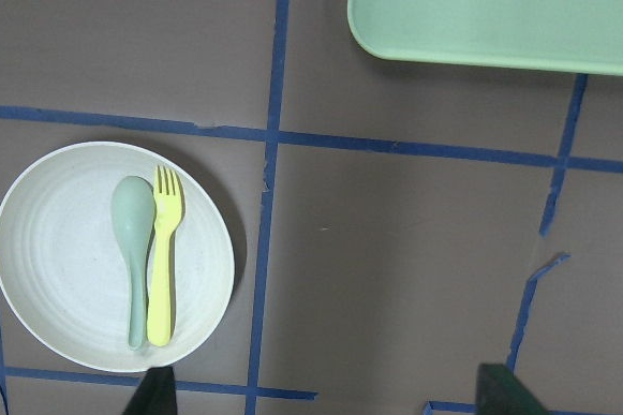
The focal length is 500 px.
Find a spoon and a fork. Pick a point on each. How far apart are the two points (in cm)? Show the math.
Spoon: at (133, 209), depth ≈ 41.1 cm
Fork: at (166, 181), depth ≈ 40.9 cm
Gap in the image plane ≈ 3.6 cm
Depth gap = 41.1 - 40.9 = 0.2 cm
Total distance = sqrt(gap in the image plane^2 + depth gap^2) = sqrt(3.6^2 + 0.2^2) = 3.6 cm
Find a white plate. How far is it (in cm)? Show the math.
Pixel: (61, 273)
Opposite edges: (113, 143), (113, 370)
Apparent size = 370 - 143 = 227 px
Actual size ≈ 19.8 cm
Depth = focal length * actual size / apparent size = 500 * 19.8 / 227 = 43.6 cm
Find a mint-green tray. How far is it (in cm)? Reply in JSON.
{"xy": [535, 34], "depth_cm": 38.1}
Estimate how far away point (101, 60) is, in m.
0.39
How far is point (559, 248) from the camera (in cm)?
43.2
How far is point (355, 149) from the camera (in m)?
0.41
